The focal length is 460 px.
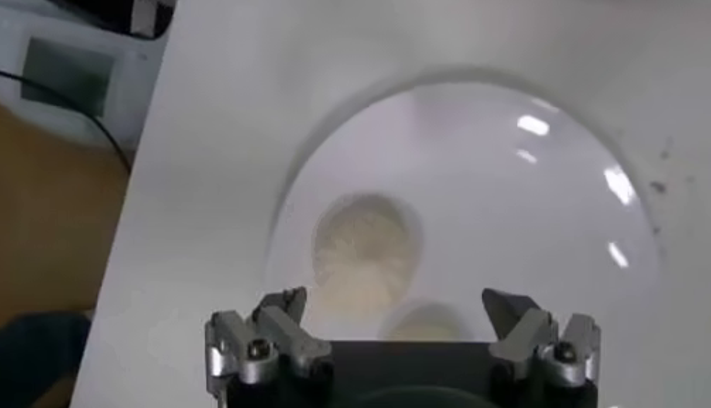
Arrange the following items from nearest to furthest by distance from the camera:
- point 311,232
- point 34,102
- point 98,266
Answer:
point 311,232, point 34,102, point 98,266

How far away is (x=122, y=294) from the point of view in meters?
0.388

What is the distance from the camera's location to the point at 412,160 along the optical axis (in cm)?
38.4

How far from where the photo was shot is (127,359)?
386 mm

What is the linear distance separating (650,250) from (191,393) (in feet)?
1.301

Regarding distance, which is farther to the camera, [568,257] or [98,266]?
[98,266]

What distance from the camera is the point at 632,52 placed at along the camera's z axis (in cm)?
40.2

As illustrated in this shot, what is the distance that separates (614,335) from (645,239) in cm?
8.5

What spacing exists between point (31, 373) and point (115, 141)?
44.6cm

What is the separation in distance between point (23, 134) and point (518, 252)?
3.864 ft

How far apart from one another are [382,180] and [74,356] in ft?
2.880

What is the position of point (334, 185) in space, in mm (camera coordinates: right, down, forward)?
(-17, -15, 377)

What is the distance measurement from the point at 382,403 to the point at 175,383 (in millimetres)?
304

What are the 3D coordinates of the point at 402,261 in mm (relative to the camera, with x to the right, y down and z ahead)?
(39, 48, 388)

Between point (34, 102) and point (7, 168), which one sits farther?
point (7, 168)

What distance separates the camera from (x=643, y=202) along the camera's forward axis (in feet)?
1.304

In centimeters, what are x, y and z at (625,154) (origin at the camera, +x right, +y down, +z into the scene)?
(24.0, -4.4, 39.9)

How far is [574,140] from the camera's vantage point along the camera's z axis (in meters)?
0.374

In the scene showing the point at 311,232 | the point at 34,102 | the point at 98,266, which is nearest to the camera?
the point at 311,232

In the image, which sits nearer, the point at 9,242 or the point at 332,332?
the point at 332,332

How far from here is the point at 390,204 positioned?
387mm

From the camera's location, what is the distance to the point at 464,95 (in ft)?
1.220

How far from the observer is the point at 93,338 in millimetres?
386
